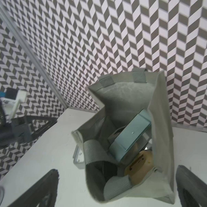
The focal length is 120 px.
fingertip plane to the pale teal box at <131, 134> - 6.5 inches
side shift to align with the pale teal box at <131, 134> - right by 2.0 inches
